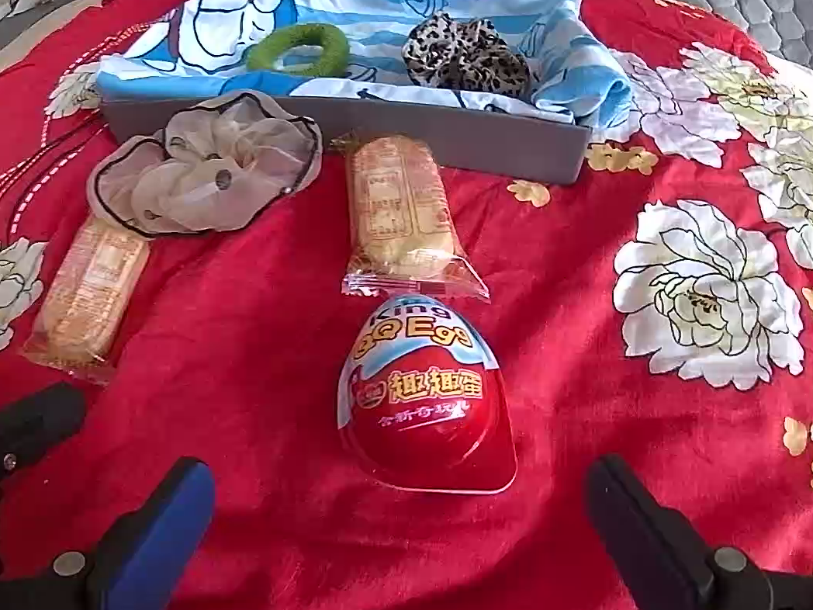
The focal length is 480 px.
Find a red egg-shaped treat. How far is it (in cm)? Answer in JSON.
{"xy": [422, 401], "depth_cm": 13.0}
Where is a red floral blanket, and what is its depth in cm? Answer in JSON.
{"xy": [693, 310], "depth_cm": 17.9}
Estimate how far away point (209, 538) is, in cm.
14.0
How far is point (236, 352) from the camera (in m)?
0.18
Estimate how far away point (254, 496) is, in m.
0.15
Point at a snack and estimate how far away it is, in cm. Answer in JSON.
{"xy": [95, 282], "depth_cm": 18.7}
